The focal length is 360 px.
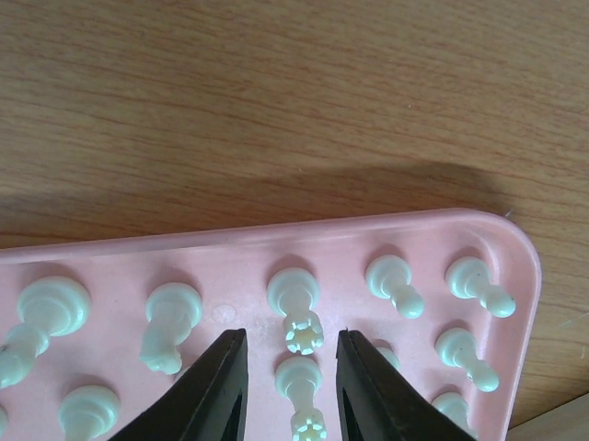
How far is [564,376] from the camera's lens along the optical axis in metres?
0.164

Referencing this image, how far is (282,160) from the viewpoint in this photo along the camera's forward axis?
0.111m

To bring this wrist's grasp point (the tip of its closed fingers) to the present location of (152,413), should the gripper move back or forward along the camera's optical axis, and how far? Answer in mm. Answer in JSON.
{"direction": "back", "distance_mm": 40}

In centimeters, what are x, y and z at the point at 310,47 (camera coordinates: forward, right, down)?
(10.1, 0.5, -4.9)

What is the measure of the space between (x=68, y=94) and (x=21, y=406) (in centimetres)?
11.0

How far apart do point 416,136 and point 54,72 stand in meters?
0.105

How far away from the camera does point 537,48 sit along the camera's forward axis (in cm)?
10.9

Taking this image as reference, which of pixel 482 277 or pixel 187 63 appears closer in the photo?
pixel 187 63

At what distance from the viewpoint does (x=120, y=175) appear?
106 millimetres

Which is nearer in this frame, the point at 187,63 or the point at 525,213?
the point at 187,63

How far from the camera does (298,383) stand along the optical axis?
0.131 m

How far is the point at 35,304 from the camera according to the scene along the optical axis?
0.104 m

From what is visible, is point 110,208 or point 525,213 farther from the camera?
point 525,213

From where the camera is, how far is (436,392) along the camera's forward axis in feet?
0.500

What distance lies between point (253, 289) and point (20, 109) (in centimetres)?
8.5

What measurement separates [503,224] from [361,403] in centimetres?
7.8

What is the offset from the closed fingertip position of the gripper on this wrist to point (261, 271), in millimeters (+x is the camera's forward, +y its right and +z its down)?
(25, -10, -18)

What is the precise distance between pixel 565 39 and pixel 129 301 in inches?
6.32

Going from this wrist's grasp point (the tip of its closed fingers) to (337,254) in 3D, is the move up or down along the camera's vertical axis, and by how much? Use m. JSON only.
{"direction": "up", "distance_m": 0.023}

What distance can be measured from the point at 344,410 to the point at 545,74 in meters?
0.117

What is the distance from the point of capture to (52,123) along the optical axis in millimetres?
98

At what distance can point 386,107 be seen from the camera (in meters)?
0.110

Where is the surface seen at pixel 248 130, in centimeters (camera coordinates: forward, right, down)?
(10.6, -1.3, -2.7)

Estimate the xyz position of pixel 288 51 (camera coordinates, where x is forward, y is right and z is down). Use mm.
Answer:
(100, -1, -48)

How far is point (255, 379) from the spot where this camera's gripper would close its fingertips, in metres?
0.051
